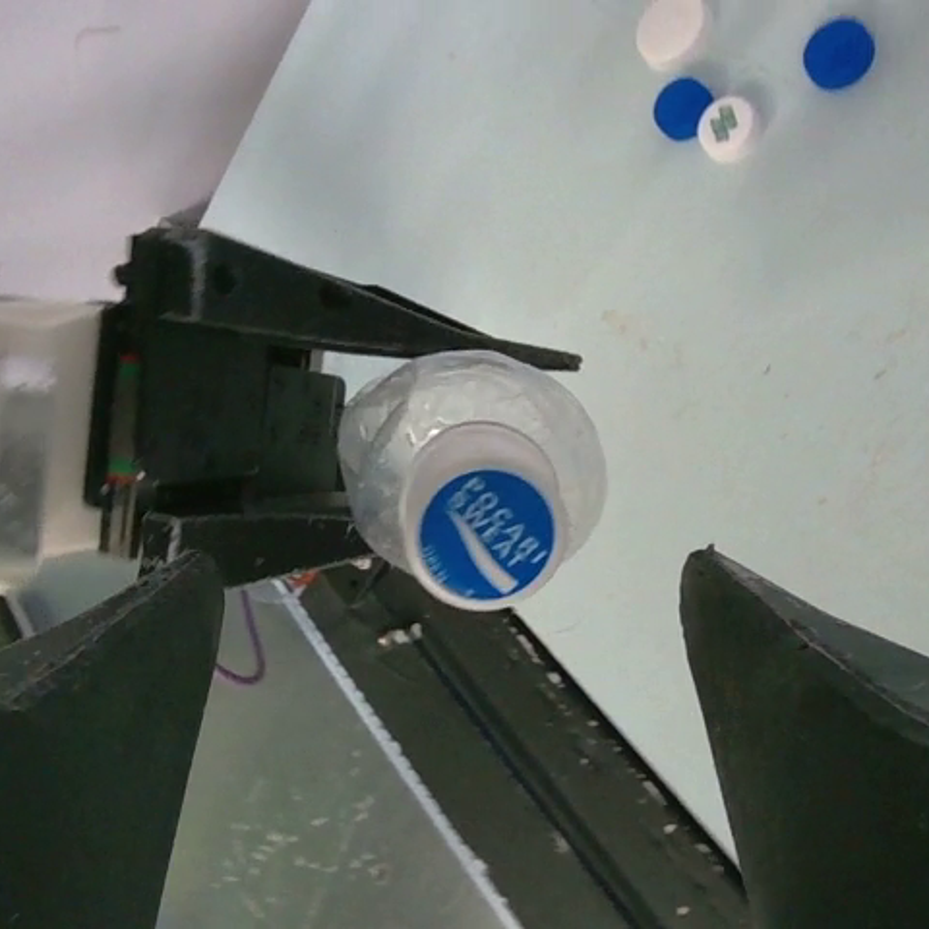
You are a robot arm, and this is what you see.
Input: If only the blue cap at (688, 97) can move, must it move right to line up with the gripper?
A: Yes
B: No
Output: B
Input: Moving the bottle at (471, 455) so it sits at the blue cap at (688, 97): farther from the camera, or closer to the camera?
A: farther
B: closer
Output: A
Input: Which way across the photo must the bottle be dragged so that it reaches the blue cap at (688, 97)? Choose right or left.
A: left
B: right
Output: B
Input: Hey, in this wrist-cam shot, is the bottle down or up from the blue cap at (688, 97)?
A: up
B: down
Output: B
